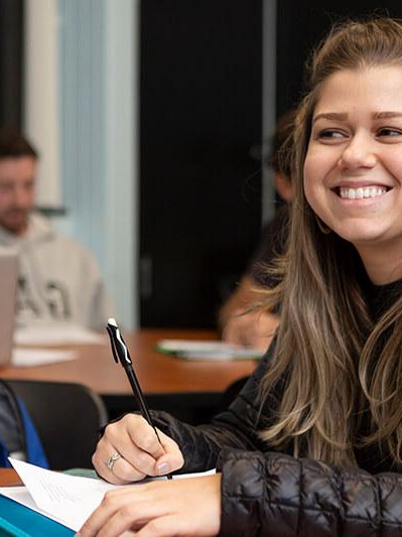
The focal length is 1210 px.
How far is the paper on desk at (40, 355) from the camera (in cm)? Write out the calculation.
Opposite edges: (12, 356), (75, 359)
Real span ≈ 16.7 cm
Span in pixels = √((75 - 12)² + (359 - 356)²) = 63 px
Depth = focal length × real span / span in pixels = 1210 × 16.7 / 63 = 320.7 cm
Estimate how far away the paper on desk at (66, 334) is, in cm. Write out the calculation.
Opposite edges: (14, 334), (105, 334)
Real span ≈ 27.8 cm
Span in pixels = 105 - 14 = 91 px
Depth = focal length × real span / span in pixels = 1210 × 27.8 / 91 = 369.6 cm
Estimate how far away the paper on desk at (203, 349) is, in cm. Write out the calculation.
Opposite edges: (156, 349), (263, 352)
Real span ≈ 28.7 cm
Span in pixels = √((263 - 156)² + (352 - 349)²) = 107 px
Depth = focal length × real span / span in pixels = 1210 × 28.7 / 107 = 324.6 cm
